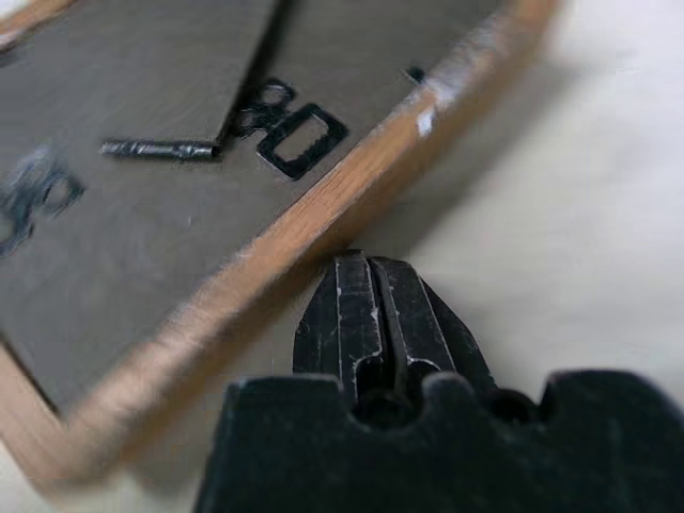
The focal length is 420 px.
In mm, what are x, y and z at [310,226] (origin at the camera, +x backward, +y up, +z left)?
(-100, 7, 6)

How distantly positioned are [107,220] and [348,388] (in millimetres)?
85

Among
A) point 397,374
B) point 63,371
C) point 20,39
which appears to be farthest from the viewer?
point 20,39

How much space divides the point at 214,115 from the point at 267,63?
2.4 centimetres

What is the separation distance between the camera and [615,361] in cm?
10.0

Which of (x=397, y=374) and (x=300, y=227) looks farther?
(x=300, y=227)

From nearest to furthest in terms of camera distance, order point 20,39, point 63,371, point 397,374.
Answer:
point 397,374 < point 63,371 < point 20,39

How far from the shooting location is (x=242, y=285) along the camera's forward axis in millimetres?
93

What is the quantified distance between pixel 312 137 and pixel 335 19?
0.045 metres

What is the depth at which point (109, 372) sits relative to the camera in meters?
0.092

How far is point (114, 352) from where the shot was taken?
0.308 feet

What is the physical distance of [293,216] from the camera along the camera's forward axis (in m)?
0.101

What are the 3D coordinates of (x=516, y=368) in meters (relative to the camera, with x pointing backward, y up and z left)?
(-0.100, -0.027, -0.043)

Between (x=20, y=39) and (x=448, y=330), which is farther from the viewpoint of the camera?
(x=20, y=39)

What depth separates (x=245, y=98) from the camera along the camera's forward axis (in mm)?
122

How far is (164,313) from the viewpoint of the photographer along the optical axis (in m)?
0.095

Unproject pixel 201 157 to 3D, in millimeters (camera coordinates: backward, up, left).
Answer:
(-115, 27, 37)

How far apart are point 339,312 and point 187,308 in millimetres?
38

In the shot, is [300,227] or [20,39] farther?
[20,39]

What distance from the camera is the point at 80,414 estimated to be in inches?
3.47

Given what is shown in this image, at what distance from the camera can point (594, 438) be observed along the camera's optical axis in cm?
5.0

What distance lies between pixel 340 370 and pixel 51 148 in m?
0.121

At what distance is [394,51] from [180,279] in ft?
0.280
